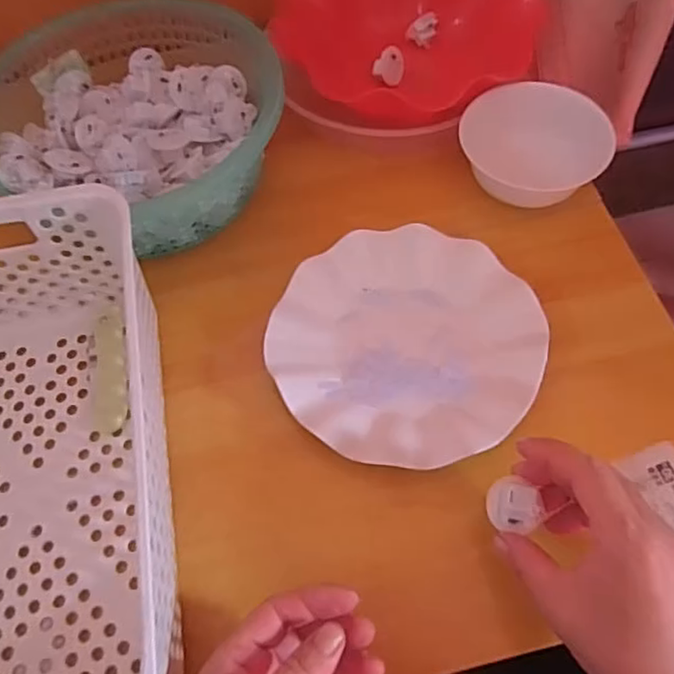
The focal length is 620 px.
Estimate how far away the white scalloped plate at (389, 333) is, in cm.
43.8
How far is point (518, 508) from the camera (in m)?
0.344
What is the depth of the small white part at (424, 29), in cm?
60.0
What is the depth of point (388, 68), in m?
0.562
